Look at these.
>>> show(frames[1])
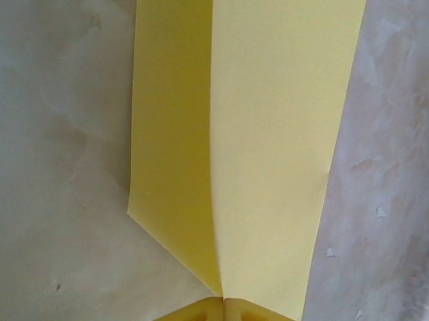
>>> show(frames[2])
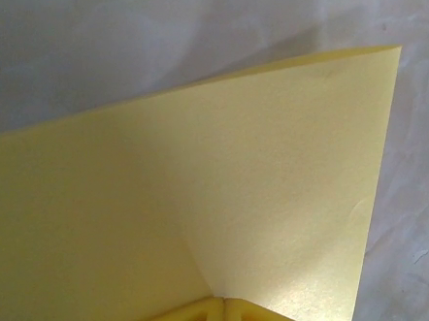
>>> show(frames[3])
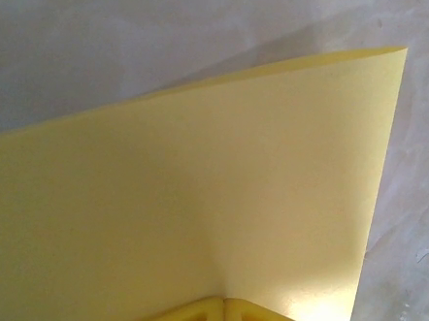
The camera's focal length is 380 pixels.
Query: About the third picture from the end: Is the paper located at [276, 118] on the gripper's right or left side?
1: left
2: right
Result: 2: right
